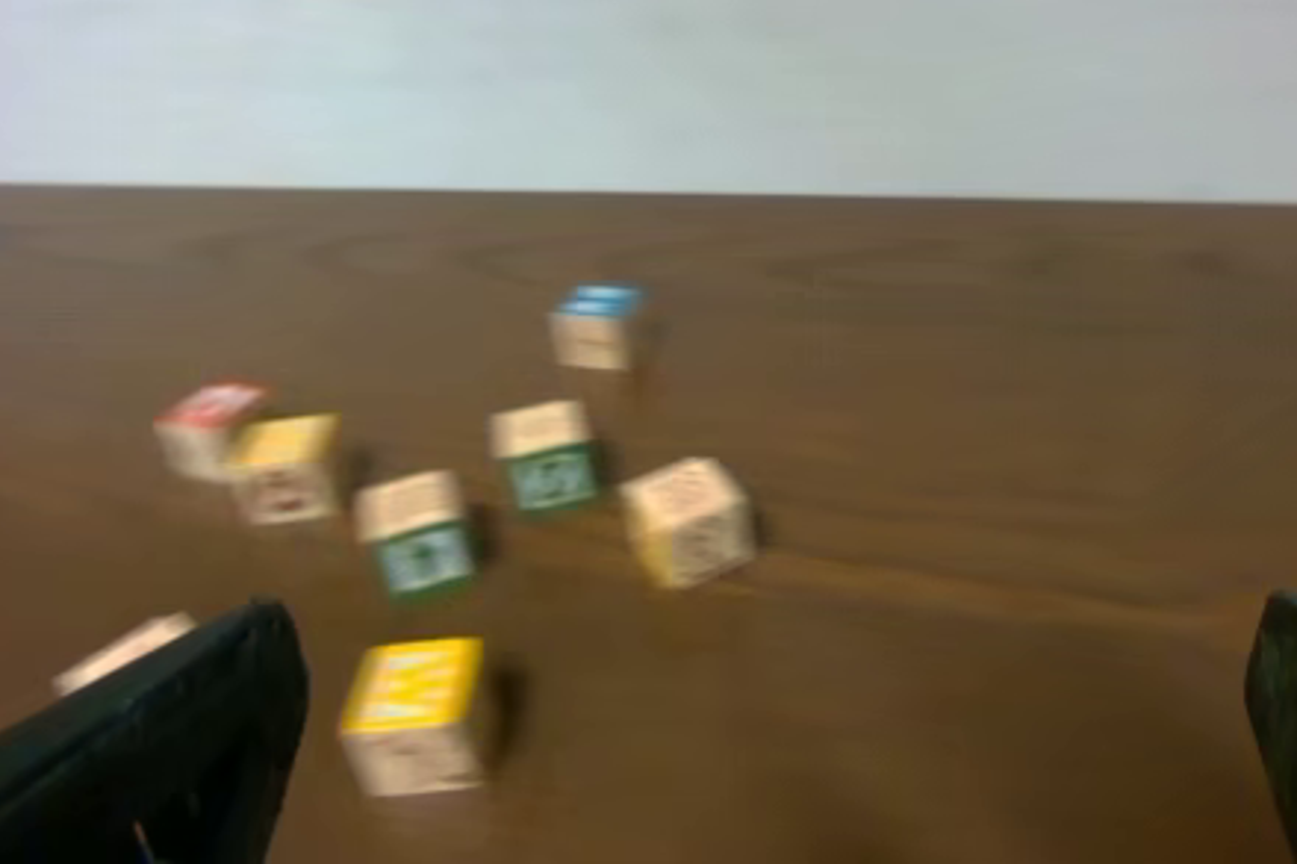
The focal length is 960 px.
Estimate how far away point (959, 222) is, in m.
0.575
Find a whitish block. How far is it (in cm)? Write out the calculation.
Position in the image: (691, 526)
Edges: (667, 466), (711, 575)
Size in the image = √((711 - 667)² + (575 - 466)²) = 118 px
Physical size ≈ 4.1 cm
Distance from the camera = focal length · physical size / size in the image = 960 · 4.1 / 118 = 33.4 cm
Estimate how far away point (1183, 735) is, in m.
0.272
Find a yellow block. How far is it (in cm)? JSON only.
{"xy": [417, 676], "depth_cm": 27.5}
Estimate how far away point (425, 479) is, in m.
0.349
